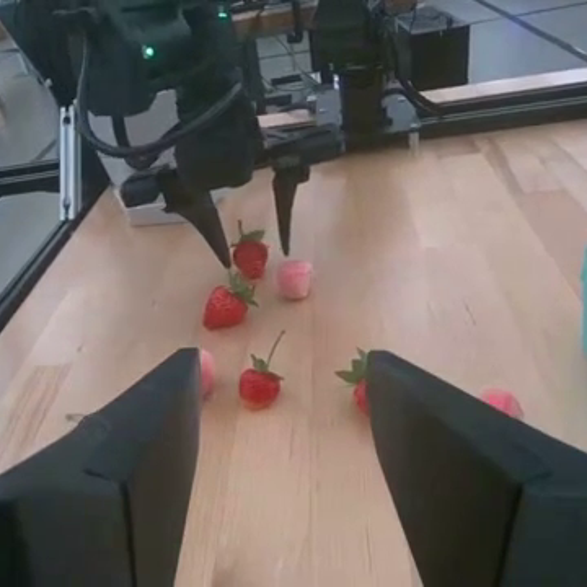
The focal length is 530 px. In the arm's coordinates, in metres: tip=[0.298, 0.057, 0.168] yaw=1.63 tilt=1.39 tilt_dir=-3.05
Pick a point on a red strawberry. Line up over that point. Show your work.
Red strawberry: pixel (232, 299)
Going straight down, the gripper lands: below the image
Offset right in the image: about -0.044 m
Offset up in the image: about 0.269 m
Image right, in the arm's axes = (cos(yaw), sin(yaw)) = (cos(1.63), sin(1.63)) = (-0.059, 0.998)
Image up, in the arm's axes = (-sin(yaw), cos(yaw)) = (-0.998, -0.059)
Move = offset right * image right + offset up * image up = -0.044 * (-0.059, 0.998) + 0.269 * (-0.998, -0.059) = (-0.266, -0.060) m
New position = tip + move = (0.298, 0.057) + (-0.266, -0.060) = (0.032, -0.003) m
Distance to move = sqrt((-0.266)^2 + (-0.060)^2) = 0.273 m
Lined up to begin with (within 0.02 m)? 0.273 >= 0.02, so no
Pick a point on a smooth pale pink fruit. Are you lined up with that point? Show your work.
Smooth pale pink fruit: pixel (294, 269)
Going straight down, the gripper lands: below the image
Offset right in the image: about 0.007 m
Offset up in the image: about 0.293 m
Image right, in the arm's axes = (cos(yaw), sin(yaw)) = (cos(1.63), sin(1.63)) = (-0.059, 0.998)
Image up, in the arm's axes = (-sin(yaw), cos(yaw)) = (-0.998, -0.059)
Move = offset right * image right + offset up * image up = 0.007 * (-0.059, 0.998) + 0.293 * (-0.998, -0.059) = (-0.293, -0.010) m
New position = tip + move = (0.298, 0.057) + (-0.293, -0.010) = (0.005, 0.047) m
Distance to move = sqrt((-0.293)^2 + (-0.010)^2) = 0.293 m
Lined up (within 0.02 m)? 0.293 >= 0.02, so no
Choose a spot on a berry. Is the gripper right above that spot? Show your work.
Berry: pixel (250, 253)
Going straight down, the gripper lands: below the image
Offset right in the image: about -0.028 m
Offset up in the image: about 0.333 m
Image right, in the arm's axes = (cos(yaw), sin(yaw)) = (cos(1.63), sin(1.63)) = (-0.059, 0.998)
Image up, in the arm's axes = (-sin(yaw), cos(yaw)) = (-0.998, -0.059)
Move = offset right * image right + offset up * image up = -0.028 * (-0.059, 0.998) + 0.333 * (-0.998, -0.059) = (-0.331, -0.048) m
New position = tip + move = (0.298, 0.057) + (-0.331, -0.048) = (-0.033, 0.009) m
Distance to move = sqrt((-0.331)^2 + (-0.048)^2) = 0.334 m
Lined up (within 0.02 m)? 0.334 >= 0.02, so no
